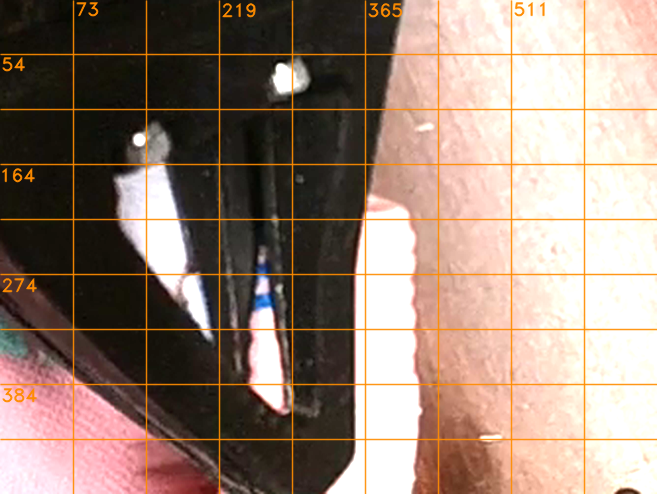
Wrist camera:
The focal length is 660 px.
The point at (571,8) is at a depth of 0.133m.
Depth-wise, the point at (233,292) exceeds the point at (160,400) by 0.030m.
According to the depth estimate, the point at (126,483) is 0.115m from the camera.
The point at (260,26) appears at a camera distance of 0.067m.
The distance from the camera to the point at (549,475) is 0.127m.
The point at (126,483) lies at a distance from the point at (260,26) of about 0.087m.
